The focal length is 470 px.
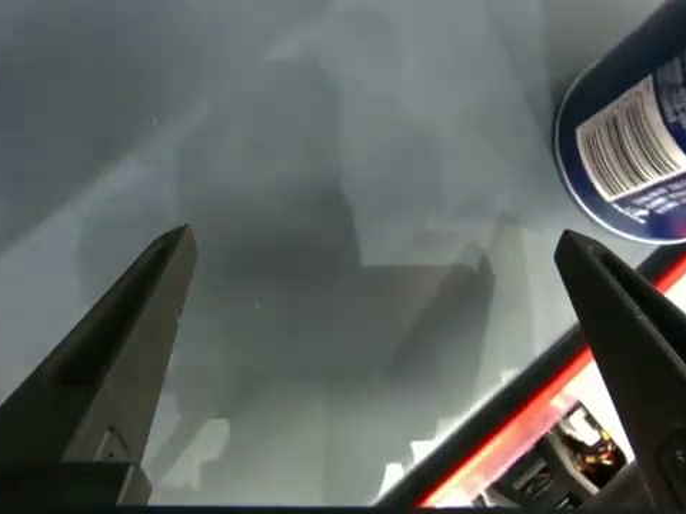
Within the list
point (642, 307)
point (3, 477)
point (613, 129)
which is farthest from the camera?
point (613, 129)

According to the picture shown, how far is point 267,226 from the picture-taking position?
0.156m

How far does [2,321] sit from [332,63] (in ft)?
0.451

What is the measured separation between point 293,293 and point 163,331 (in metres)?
0.054

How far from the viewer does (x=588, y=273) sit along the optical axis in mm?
112

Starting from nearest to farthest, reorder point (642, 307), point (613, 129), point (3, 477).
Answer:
point (3, 477)
point (642, 307)
point (613, 129)

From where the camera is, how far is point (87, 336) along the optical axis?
0.087 m

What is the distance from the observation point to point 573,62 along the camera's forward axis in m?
0.164

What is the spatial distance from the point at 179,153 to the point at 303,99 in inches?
1.79

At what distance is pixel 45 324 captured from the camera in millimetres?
150

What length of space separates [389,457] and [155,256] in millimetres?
96

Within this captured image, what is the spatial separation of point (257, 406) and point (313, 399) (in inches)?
0.71

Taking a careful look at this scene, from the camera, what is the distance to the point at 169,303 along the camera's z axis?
110mm

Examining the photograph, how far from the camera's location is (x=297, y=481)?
0.486 feet

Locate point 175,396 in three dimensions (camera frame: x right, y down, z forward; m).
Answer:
(-0.054, 0.045, 0.149)

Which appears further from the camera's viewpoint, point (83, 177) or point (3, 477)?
point (83, 177)

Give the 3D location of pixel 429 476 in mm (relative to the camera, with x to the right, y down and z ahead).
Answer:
(27, 70, 148)

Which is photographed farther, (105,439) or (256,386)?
(256,386)

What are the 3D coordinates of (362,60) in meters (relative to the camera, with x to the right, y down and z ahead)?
(0.006, -0.067, 0.162)

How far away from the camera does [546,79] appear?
16.4cm

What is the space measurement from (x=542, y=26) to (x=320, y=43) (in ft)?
0.255

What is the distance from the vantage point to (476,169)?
16.0 centimetres

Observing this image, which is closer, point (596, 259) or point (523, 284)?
point (596, 259)
